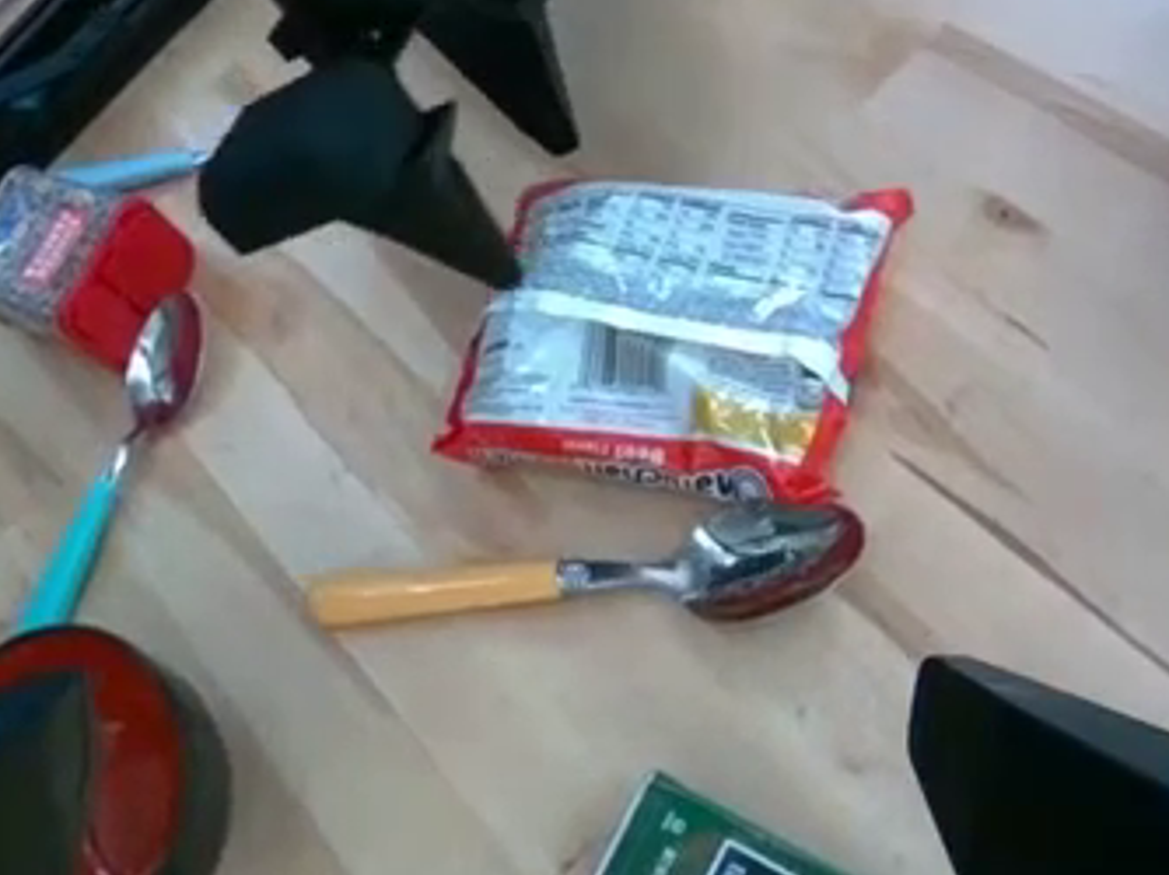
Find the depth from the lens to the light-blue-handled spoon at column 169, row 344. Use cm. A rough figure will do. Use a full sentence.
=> The distance from the camera to the light-blue-handled spoon at column 169, row 344 is 47 centimeters.
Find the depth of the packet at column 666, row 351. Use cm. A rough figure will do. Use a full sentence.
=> The distance from the camera to the packet at column 666, row 351 is 36 centimeters.
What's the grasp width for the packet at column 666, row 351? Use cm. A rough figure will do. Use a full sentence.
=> A grasp on the packet at column 666, row 351 requires a jaw opening of about 12 centimeters.
